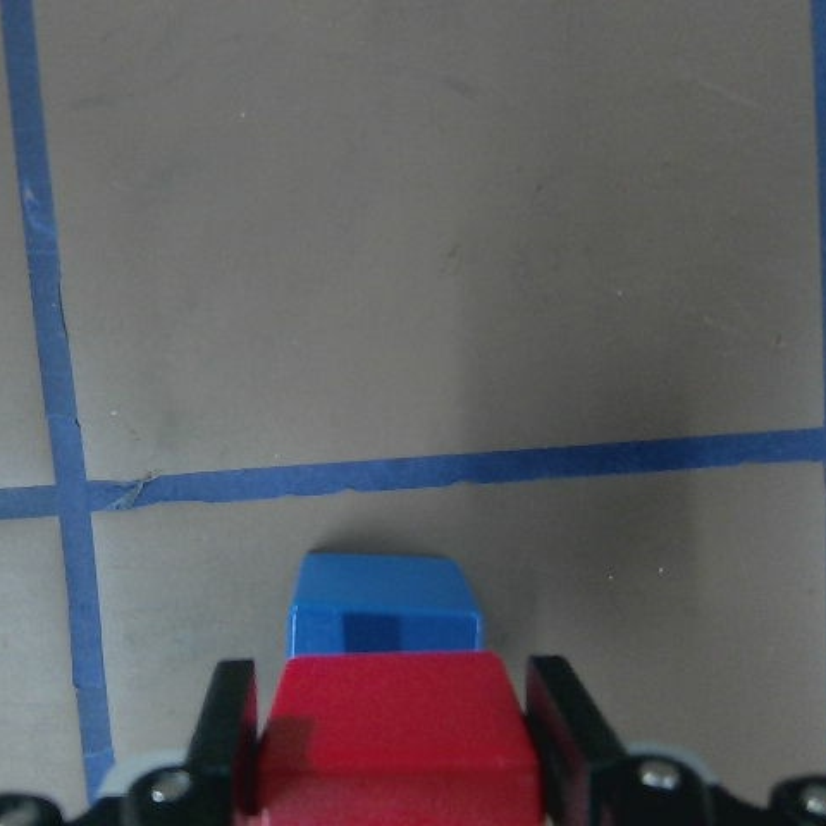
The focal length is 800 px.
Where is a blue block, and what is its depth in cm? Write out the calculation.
Location: (384, 603)
Edge pixels: (289, 606), (473, 598)
Apparent size = sqrt((473 - 289)^2 + (606 - 598)^2) = 184 px
Real size ≈ 4.9 cm
Distance from the camera = focal length * real size / apparent size = 800 * 4.9 / 184 = 21.3 cm
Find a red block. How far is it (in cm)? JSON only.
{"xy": [398, 735], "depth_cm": 14.4}
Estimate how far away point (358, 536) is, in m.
0.250
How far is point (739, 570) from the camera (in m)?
0.247
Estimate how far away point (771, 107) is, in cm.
23.4
